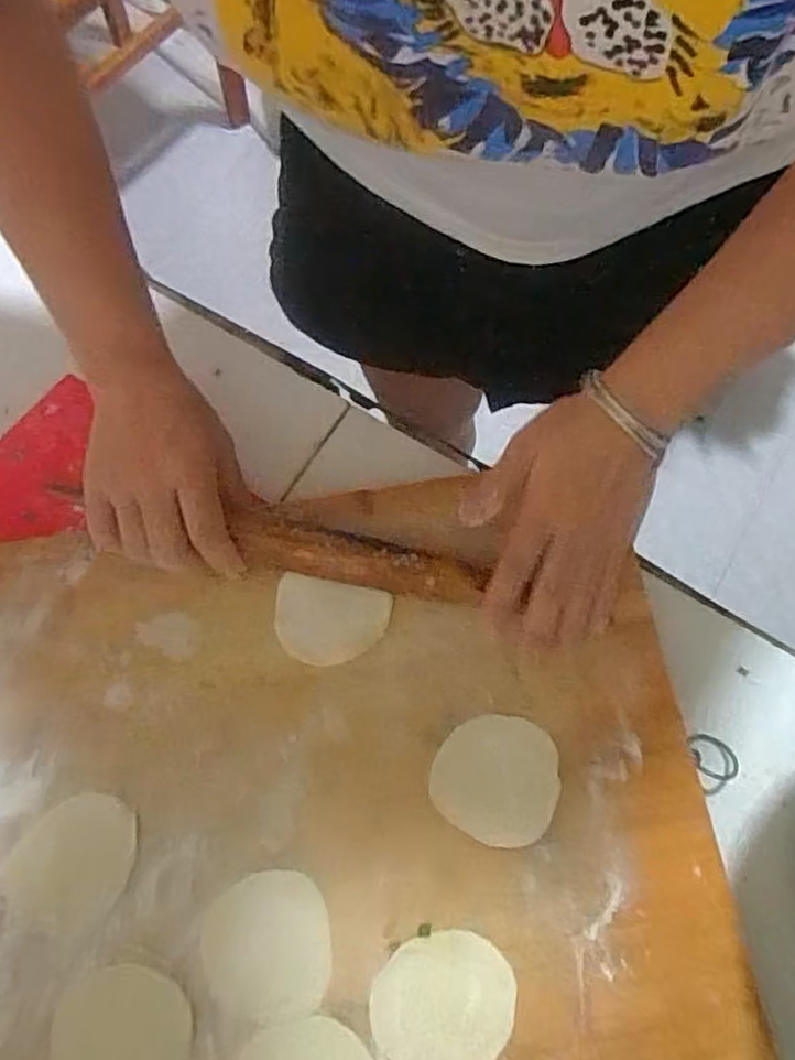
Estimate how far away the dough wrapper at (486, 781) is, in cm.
39.9
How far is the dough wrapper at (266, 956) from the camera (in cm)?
37.1
